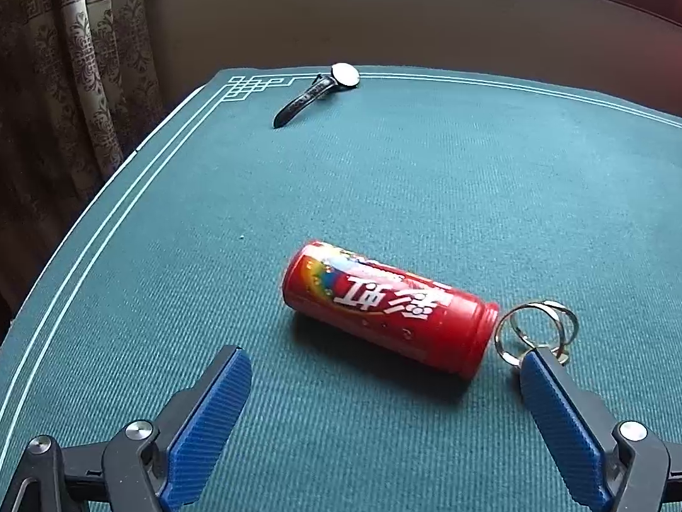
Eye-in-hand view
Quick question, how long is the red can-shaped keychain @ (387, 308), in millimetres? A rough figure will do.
around 89 mm
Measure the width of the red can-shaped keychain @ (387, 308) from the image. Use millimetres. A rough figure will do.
around 32 mm
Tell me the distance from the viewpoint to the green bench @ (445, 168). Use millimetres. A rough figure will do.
around 269 mm
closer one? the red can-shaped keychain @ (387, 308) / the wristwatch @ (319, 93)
the red can-shaped keychain
